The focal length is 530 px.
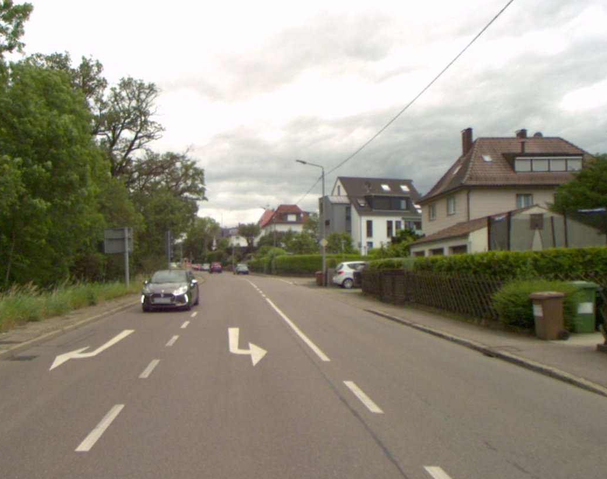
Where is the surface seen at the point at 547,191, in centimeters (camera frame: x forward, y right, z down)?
(3950, 1615, -314)

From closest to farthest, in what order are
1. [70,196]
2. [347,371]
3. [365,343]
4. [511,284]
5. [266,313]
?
[347,371]
[365,343]
[511,284]
[266,313]
[70,196]

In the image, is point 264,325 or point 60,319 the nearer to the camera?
point 264,325

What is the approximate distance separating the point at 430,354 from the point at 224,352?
12.7ft

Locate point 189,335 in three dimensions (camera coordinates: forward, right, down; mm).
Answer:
(12519, -2852, 2339)

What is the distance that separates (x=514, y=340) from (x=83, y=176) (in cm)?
1752

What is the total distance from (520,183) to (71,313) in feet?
104

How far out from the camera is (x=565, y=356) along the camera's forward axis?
9582mm

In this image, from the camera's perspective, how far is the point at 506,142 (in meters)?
43.2

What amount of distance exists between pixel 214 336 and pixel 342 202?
6282cm

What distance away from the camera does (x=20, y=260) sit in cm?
2206

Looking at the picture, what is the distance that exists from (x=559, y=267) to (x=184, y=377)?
8.95 meters

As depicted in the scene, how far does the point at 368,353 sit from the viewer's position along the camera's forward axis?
1013cm

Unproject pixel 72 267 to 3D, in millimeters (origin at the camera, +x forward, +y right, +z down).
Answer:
(35567, -16533, 1967)

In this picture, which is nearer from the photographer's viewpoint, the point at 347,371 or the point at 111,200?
the point at 347,371

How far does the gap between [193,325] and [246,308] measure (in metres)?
5.28

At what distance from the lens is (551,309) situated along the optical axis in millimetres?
10683

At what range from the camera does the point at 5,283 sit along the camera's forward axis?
21196 millimetres

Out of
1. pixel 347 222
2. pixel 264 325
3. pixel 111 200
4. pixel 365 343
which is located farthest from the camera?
pixel 347 222

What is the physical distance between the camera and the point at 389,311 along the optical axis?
17.9 meters

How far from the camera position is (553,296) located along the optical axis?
11.4 m

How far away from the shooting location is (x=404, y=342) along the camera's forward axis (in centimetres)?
1179

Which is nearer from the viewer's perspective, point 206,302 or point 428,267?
point 428,267
